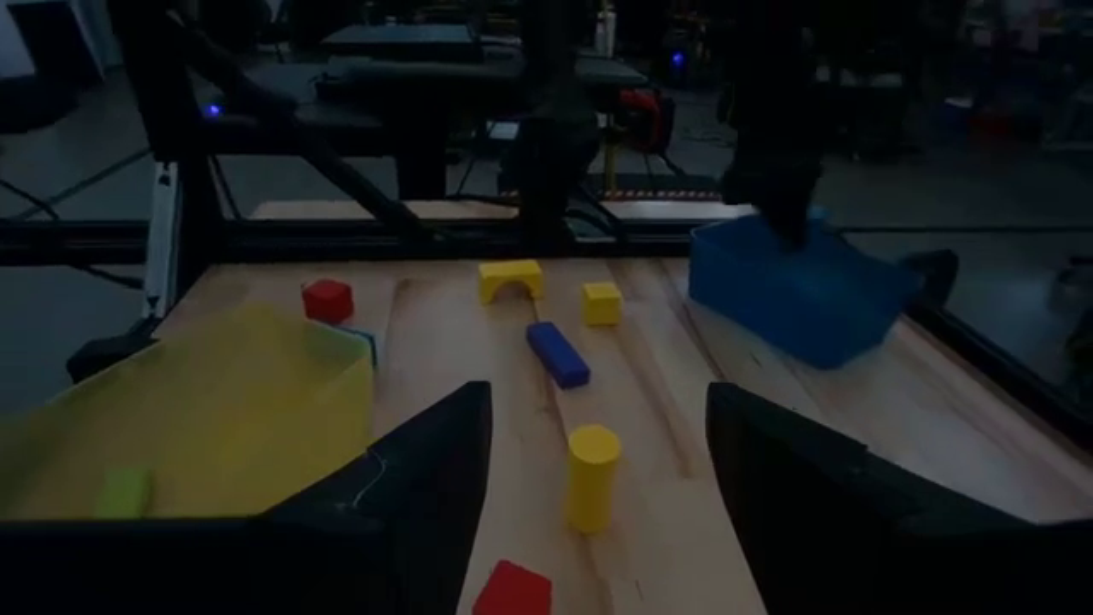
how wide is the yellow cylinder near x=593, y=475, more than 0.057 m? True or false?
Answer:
False
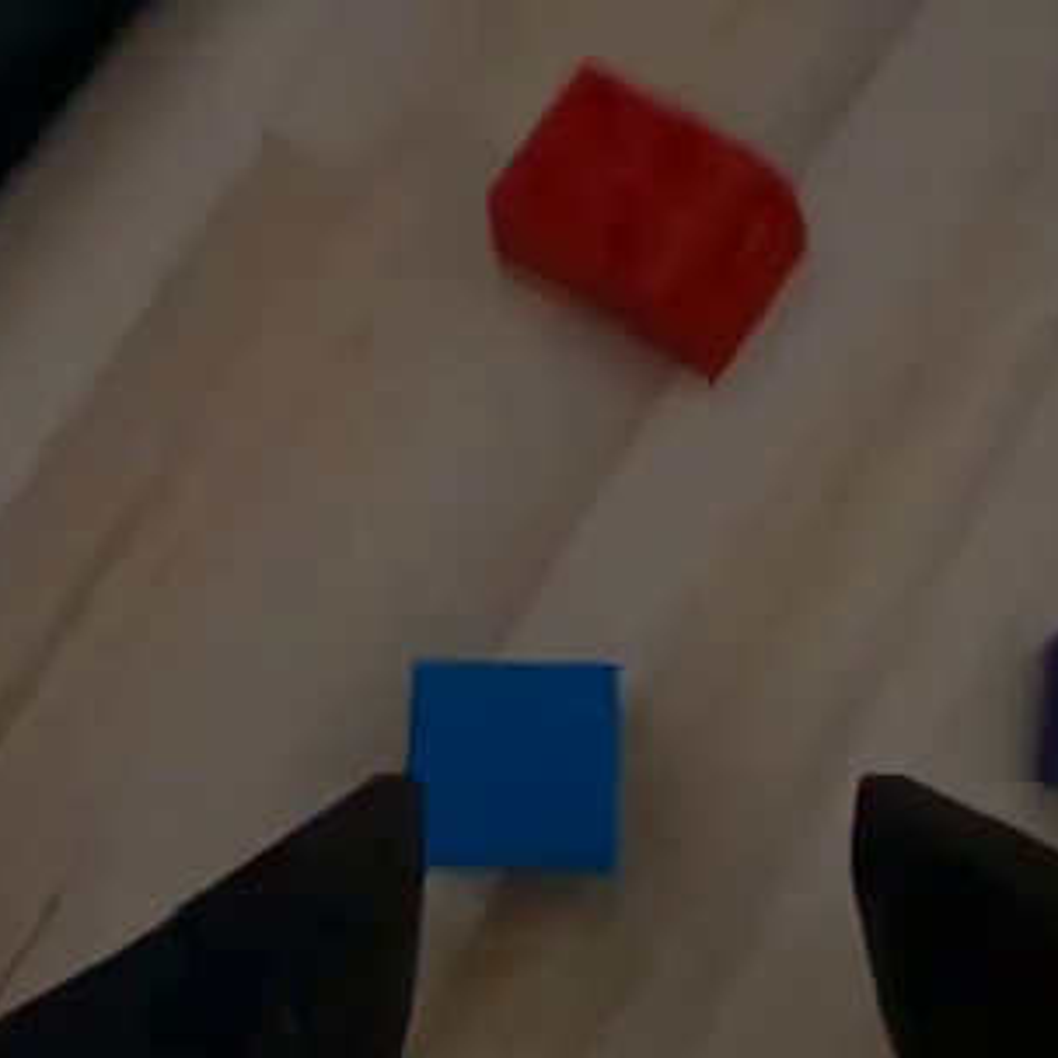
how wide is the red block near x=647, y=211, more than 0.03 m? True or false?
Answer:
True
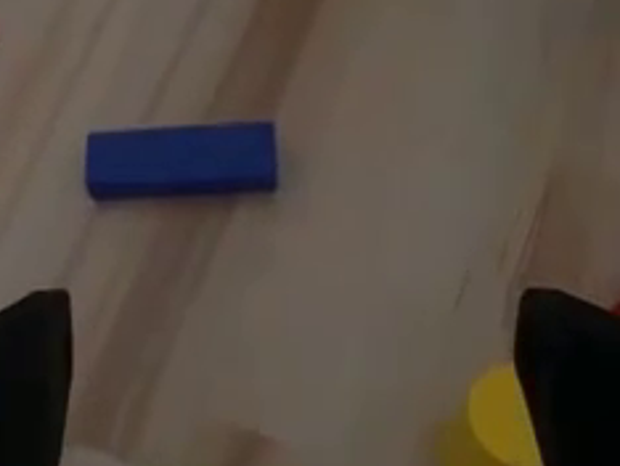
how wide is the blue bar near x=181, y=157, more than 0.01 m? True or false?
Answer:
True
